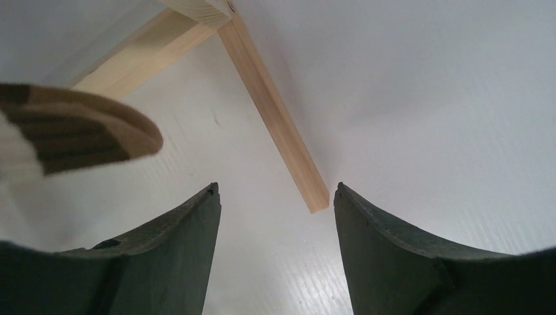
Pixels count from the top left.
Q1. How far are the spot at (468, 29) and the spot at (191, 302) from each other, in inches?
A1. I'd say 7.6 in.

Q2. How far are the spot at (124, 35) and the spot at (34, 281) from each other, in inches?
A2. I'd say 8.3 in.

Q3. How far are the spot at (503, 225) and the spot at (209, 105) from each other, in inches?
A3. I'd say 8.1 in.

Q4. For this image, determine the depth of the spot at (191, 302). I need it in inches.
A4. Close to 3.8 in.

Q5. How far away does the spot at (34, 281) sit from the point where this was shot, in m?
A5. Depth: 0.039 m.

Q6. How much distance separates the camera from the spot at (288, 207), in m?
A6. Around 0.202 m.

